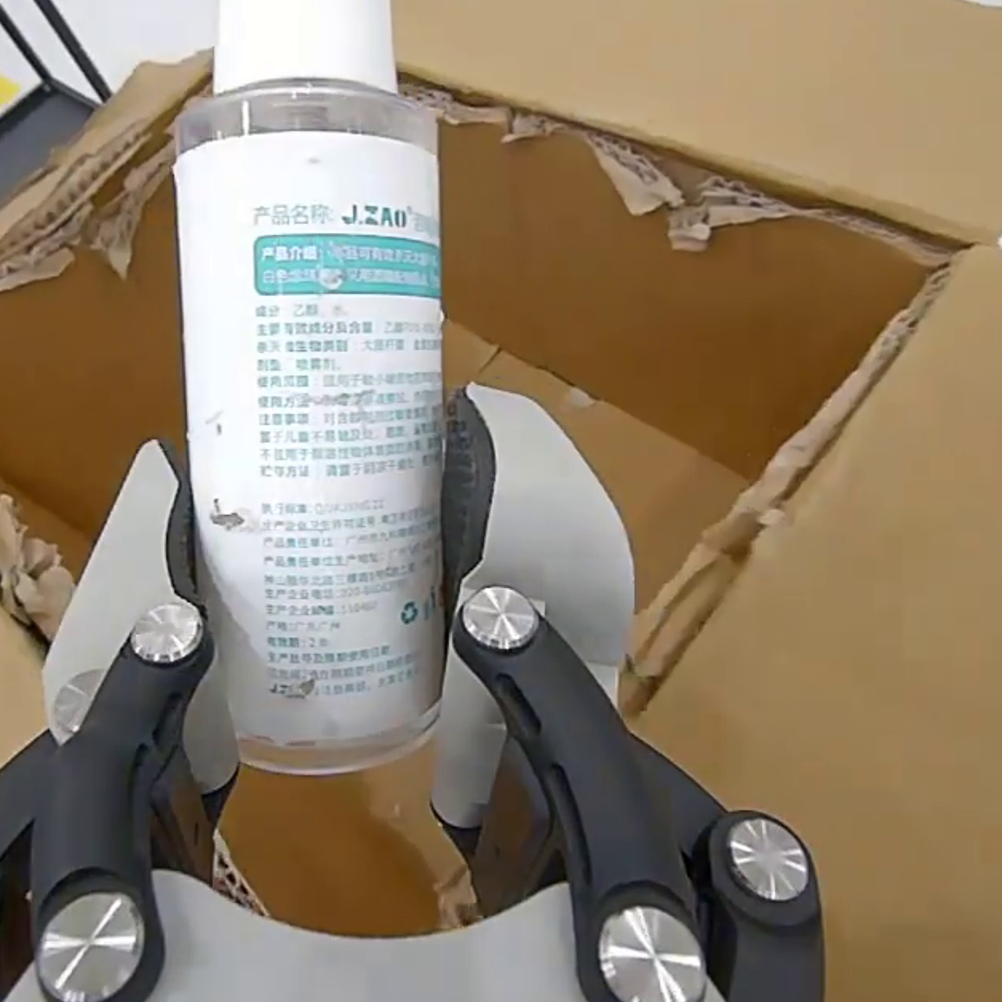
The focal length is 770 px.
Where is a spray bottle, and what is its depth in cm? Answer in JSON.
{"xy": [317, 330], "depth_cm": 9.7}
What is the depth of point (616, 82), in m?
0.24
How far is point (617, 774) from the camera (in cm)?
6.7
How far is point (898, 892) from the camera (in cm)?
11.7
